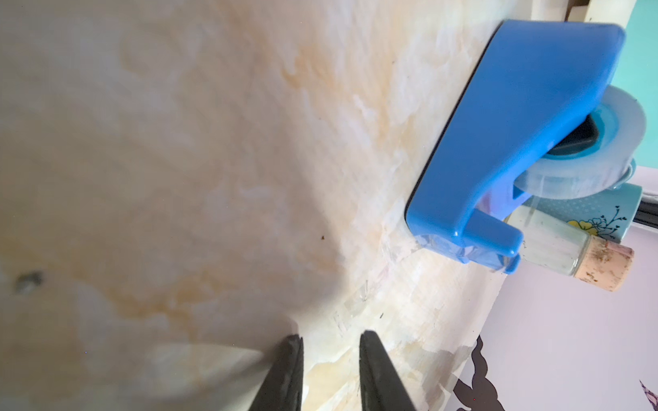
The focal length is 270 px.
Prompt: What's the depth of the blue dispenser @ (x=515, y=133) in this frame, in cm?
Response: About 11.2 centimetres

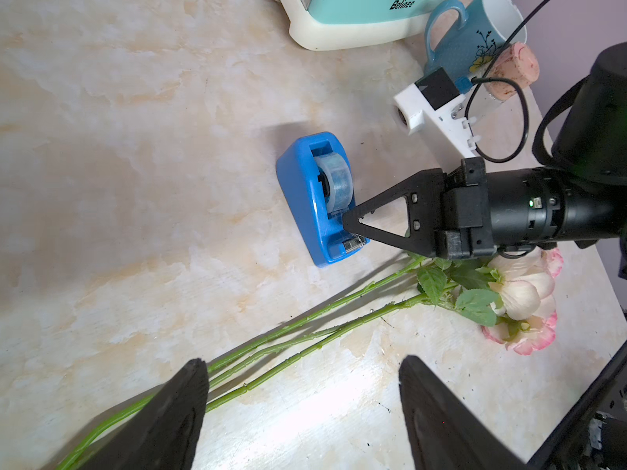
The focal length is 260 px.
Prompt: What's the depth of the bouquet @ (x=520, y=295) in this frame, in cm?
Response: About 31.0 centimetres

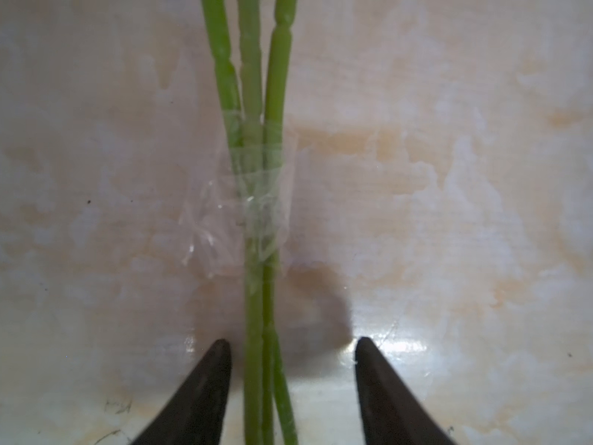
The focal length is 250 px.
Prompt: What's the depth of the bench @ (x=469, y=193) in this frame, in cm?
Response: About 10.3 centimetres

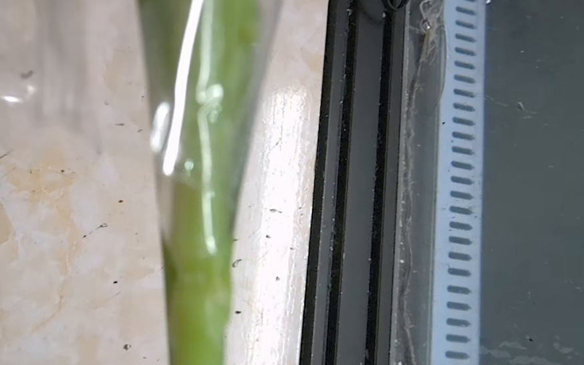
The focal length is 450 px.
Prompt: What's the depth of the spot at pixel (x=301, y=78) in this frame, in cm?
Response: About 34.9 centimetres

